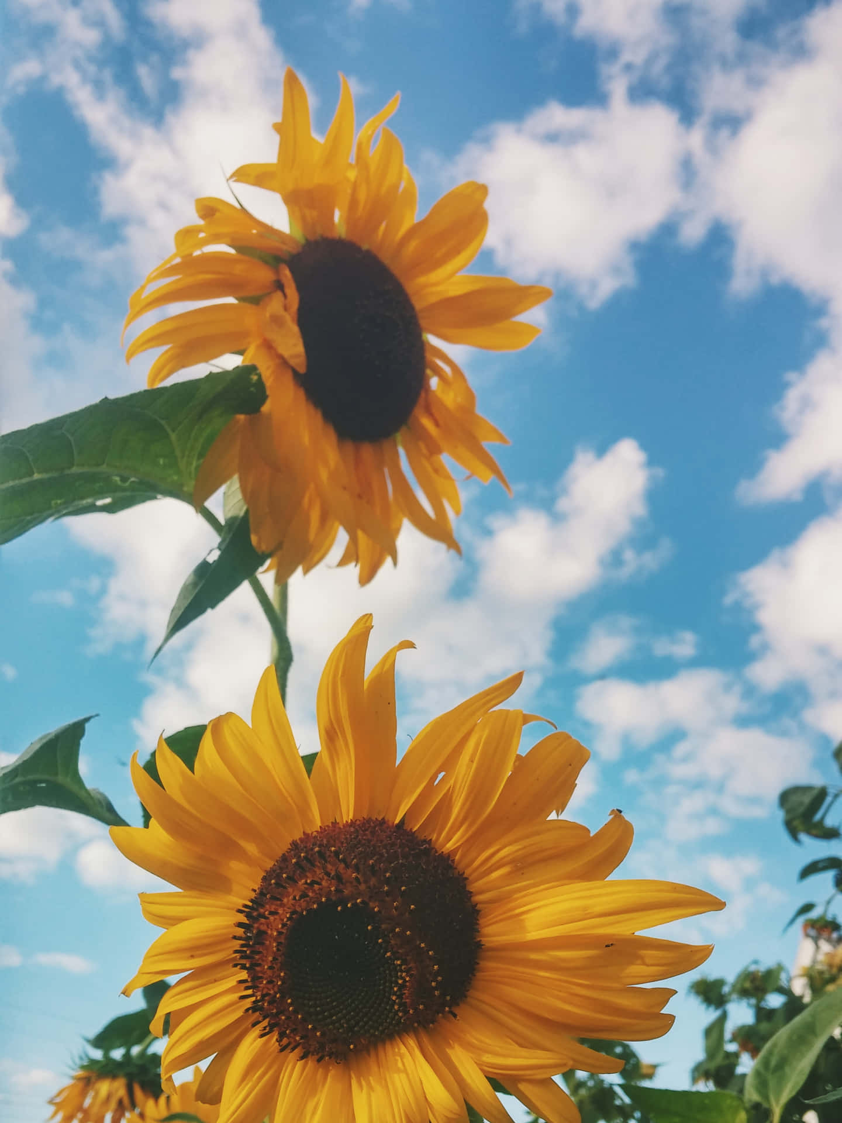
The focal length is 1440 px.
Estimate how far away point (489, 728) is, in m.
0.536
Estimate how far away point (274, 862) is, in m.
0.557
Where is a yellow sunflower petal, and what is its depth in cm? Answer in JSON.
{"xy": [596, 908], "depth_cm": 50.3}
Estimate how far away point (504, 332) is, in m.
0.694
